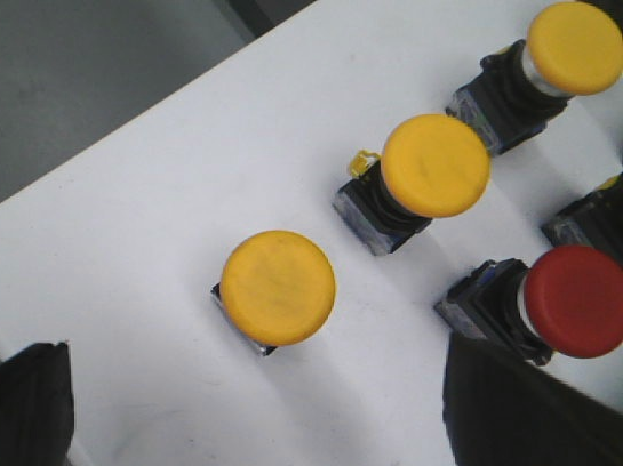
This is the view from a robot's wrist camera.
Question: Which way should I slide the picture under the crop box to centre the yellow mushroom-head button at (x=573, y=39), left or right?
Answer: Left.

Question: Which way should the yellow mushroom-head button at (x=573, y=39) slide to reach the farther side edge of the photo, right or left?
Answer: Left.

